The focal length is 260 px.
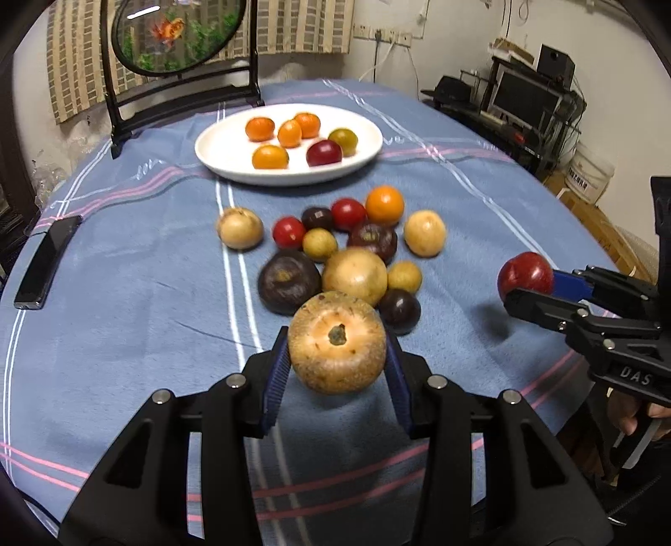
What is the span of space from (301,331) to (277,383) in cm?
2.4

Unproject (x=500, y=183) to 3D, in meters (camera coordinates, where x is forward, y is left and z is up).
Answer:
(0.328, -0.259, 0.130)

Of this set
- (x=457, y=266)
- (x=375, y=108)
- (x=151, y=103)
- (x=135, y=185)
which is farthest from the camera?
(x=151, y=103)

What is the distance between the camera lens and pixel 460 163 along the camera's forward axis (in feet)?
1.126

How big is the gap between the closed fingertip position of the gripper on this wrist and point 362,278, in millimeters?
45

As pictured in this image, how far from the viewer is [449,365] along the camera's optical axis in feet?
0.499

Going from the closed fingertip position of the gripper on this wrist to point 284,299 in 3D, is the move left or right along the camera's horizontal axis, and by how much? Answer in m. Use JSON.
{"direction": "left", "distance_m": 0.033}

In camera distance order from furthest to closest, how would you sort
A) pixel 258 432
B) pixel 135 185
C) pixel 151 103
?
pixel 151 103 > pixel 135 185 > pixel 258 432

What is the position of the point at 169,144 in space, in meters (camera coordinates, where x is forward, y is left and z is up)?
(0.347, 0.290, 0.214)

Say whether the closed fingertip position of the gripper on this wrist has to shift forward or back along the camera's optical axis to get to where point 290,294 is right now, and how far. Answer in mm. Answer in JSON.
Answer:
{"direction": "forward", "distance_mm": 34}

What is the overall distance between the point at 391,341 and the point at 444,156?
1.152 ft

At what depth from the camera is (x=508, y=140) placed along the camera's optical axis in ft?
2.660

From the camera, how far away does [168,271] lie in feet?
0.616

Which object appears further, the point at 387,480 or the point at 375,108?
the point at 375,108

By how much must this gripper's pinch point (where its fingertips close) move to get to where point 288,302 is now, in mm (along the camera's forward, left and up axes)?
(33, 30, 12)

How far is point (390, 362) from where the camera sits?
97mm

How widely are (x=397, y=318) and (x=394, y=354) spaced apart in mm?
60

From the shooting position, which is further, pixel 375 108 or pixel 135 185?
pixel 375 108

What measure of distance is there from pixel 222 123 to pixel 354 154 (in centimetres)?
21.5

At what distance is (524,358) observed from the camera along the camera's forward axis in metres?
0.147

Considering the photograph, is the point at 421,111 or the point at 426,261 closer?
the point at 426,261

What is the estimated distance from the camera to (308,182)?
0.840ft

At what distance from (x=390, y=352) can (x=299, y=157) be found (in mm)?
284

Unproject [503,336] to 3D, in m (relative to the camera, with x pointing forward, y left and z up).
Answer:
(0.165, -0.132, -0.054)

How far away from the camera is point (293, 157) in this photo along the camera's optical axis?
0.311 metres

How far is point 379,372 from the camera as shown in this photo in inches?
3.98

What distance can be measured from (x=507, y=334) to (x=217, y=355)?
21.3 centimetres
